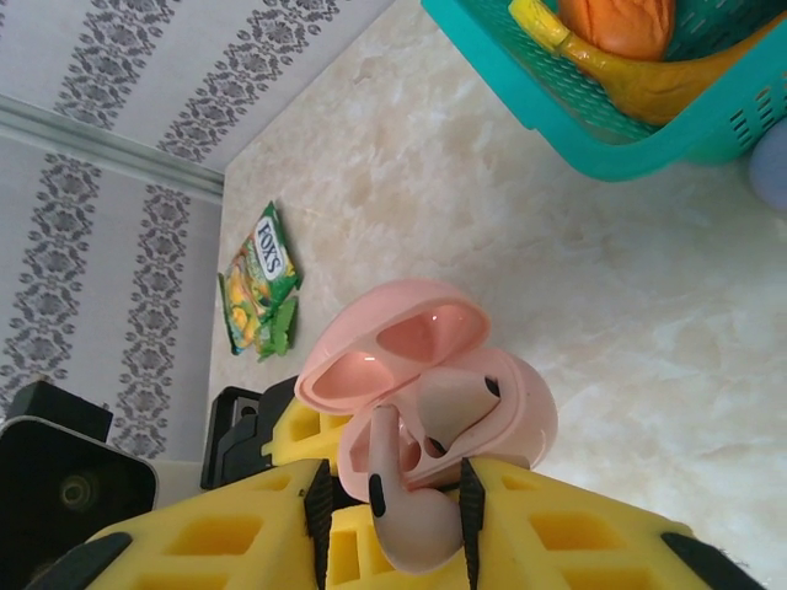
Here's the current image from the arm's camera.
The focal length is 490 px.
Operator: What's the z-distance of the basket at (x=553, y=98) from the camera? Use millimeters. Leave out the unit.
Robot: 212
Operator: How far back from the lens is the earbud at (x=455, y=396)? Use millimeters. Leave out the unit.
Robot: 99
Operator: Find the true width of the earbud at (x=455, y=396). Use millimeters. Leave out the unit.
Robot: 15
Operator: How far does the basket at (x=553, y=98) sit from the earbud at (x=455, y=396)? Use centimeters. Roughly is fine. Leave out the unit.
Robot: 17
